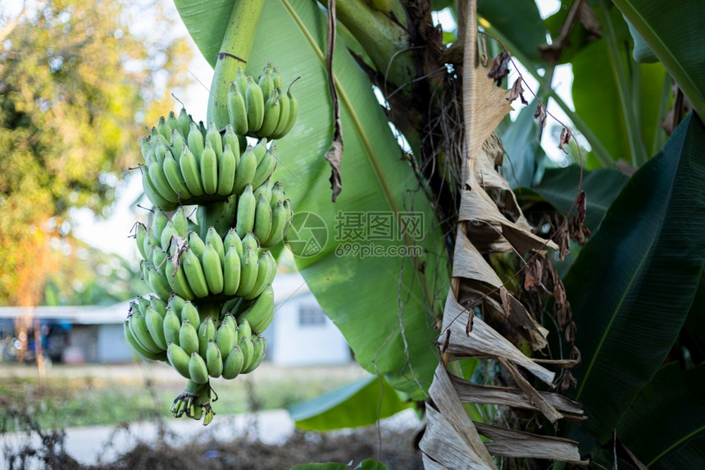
For pixel (300, 184) versus the green banana @ (254, 105), the deeper object is pixel (300, 184).
Between pixel (362, 132) and the green banana @ (254, 105), the distance is 0.47 m.
When the unripe banana @ (209, 169) and pixel (362, 132) are compared by distance to the camera, the closer is the unripe banana @ (209, 169).
Comparing pixel (414, 288) with pixel (272, 111), the nearer to the camera is pixel (272, 111).
In the real scene, pixel (414, 288) and the unripe banana @ (209, 169) are separated by 0.75 m, point to point.
